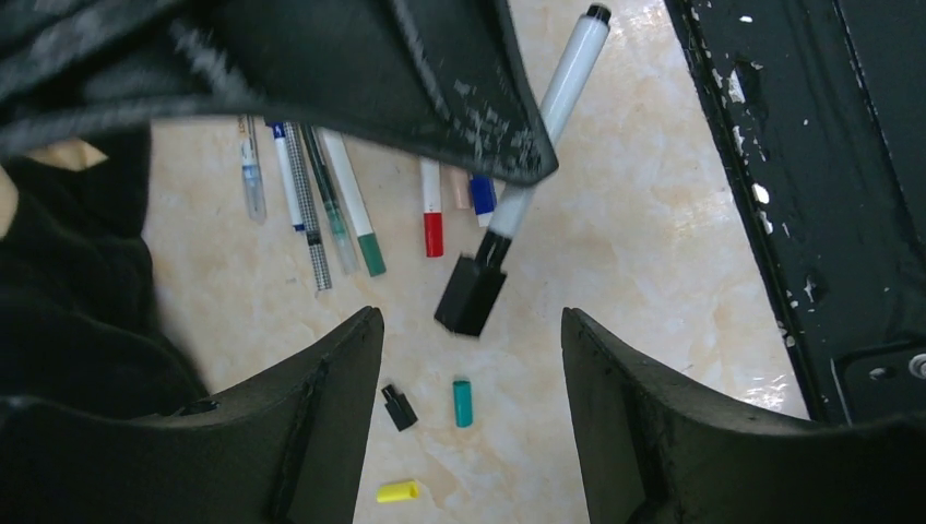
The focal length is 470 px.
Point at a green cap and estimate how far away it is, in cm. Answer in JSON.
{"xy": [368, 242], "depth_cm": 33.7}
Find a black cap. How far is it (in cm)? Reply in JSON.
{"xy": [474, 286], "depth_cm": 14.1}
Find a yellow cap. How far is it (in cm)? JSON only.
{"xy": [396, 491], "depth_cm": 34.9}
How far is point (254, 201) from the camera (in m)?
0.371
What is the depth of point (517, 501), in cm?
32.7
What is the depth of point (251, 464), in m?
0.062
